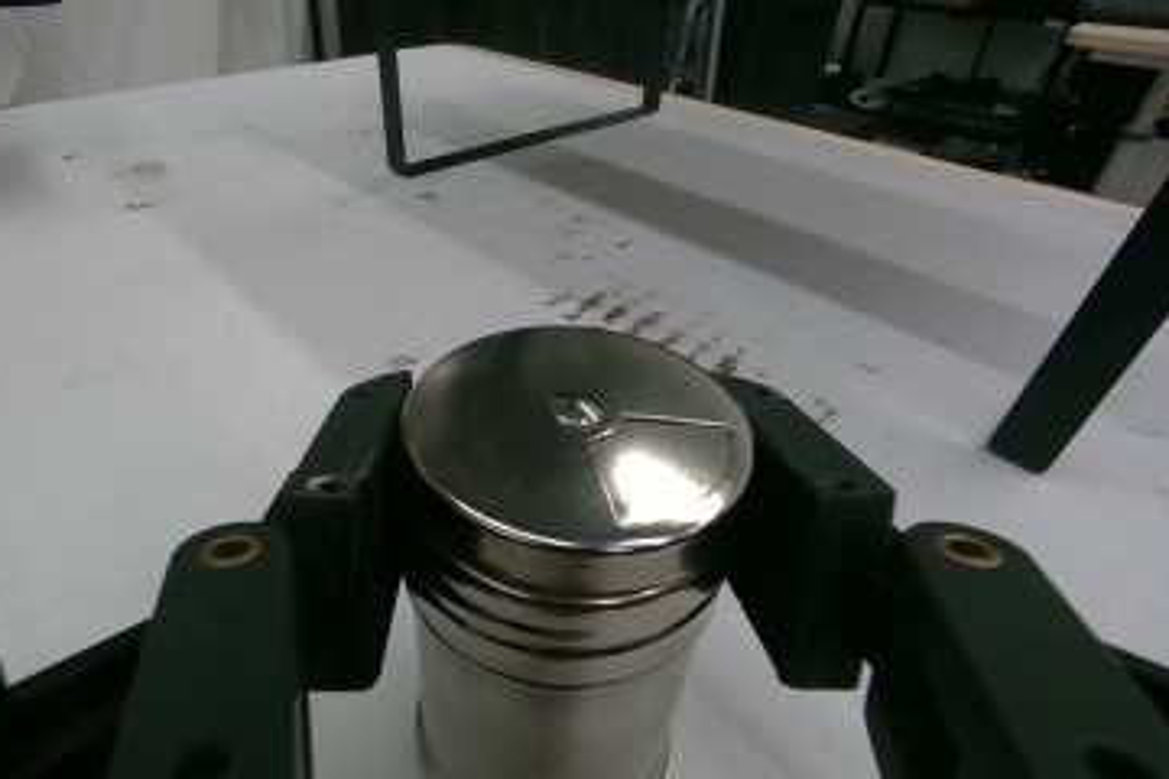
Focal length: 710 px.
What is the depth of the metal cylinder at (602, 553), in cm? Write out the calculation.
Physical size: about 3.2 cm
Edges: (414, 553), (719, 553)
Size in pixels = 719 - 414 = 305 px
Distance from the camera = focal length * physical size / size in pixels = 710 * 3.2 / 305 = 7.4 cm
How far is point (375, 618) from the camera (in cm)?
7.7
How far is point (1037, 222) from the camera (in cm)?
33.0
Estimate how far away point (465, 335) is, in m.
0.242
